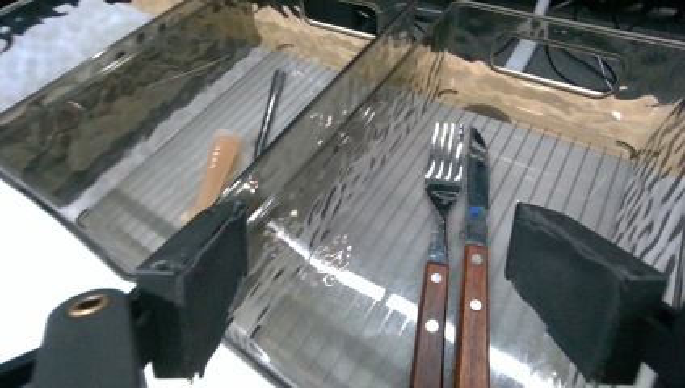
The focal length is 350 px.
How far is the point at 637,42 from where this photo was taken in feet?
0.680

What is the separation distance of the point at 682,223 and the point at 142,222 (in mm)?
302

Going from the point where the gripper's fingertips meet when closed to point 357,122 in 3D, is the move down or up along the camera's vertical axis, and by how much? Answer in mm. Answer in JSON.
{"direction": "up", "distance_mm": 47}

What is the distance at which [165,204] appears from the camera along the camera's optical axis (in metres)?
0.260

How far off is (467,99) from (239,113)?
19.7cm

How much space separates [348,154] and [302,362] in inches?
4.67

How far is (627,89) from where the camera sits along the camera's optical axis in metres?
0.226

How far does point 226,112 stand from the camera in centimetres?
31.5

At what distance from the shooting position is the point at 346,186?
0.225 meters

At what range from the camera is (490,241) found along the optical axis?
218 mm

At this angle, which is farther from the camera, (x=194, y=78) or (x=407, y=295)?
(x=194, y=78)

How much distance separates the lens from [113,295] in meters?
0.062

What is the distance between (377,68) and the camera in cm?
24.1

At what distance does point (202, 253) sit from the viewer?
6.9 cm

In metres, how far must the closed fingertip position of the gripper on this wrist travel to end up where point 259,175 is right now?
0.083

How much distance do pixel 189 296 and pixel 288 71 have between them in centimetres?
31.0

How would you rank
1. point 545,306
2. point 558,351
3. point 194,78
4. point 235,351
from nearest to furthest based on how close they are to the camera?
1. point 545,306
2. point 235,351
3. point 558,351
4. point 194,78

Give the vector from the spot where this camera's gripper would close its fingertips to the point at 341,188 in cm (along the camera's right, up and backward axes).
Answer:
(-0.9, 1.0, -10.8)

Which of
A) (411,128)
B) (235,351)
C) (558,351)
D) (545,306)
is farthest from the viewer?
(411,128)

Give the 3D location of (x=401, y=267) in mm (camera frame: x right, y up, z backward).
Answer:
(36, -45, -214)

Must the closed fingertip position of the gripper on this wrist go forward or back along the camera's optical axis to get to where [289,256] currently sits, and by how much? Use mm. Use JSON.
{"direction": "forward", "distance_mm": 92}

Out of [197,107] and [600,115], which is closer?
[600,115]

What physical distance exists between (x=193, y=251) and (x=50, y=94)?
0.246 m

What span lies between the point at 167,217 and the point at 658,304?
264 mm

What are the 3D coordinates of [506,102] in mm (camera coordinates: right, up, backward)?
(130, 72, -277)

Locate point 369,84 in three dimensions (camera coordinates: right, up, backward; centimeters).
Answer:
(1.9, 7.5, -24.1)

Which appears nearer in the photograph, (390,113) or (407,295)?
(407,295)
